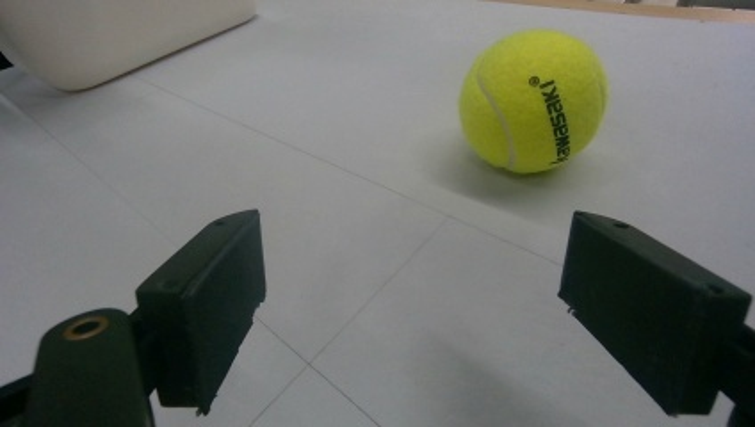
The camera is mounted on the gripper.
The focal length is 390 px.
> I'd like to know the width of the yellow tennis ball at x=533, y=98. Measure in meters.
0.06 meters
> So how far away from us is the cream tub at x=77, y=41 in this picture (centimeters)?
33 centimeters
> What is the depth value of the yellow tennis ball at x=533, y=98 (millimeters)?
159 millimeters
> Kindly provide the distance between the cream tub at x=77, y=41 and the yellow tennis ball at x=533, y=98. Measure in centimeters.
37 centimeters
